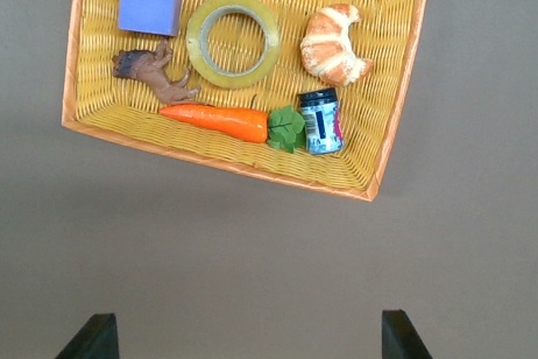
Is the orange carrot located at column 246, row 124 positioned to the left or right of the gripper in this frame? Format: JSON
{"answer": "left"}
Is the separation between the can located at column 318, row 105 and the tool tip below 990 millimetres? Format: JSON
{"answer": true}
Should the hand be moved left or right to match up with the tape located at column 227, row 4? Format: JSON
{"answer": "left"}
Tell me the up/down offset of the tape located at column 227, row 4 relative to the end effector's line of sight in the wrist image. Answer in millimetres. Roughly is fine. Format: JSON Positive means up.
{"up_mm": 194}
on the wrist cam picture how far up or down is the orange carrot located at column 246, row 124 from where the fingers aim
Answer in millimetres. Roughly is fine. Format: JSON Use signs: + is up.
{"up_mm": 51}
